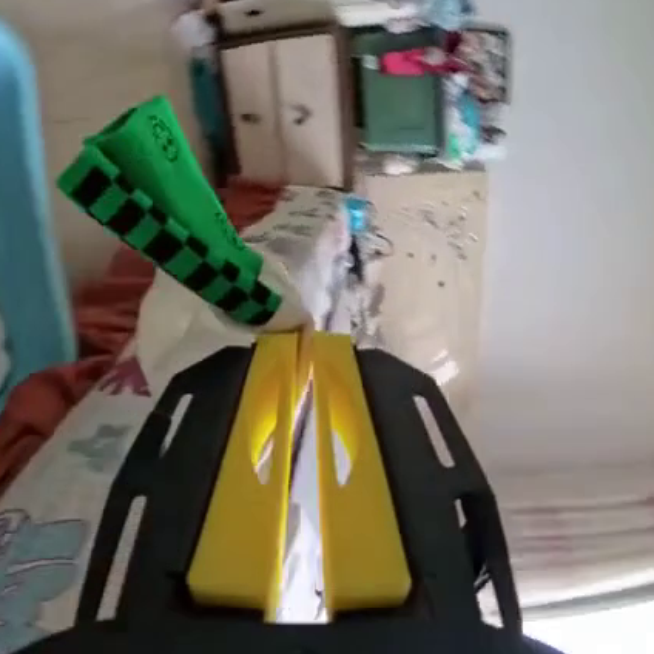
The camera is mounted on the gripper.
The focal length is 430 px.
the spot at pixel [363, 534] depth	0.07 m
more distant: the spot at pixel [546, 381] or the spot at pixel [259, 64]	the spot at pixel [546, 381]
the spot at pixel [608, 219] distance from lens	2.10 m
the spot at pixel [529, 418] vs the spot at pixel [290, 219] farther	the spot at pixel [529, 418]
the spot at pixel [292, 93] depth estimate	1.39 m
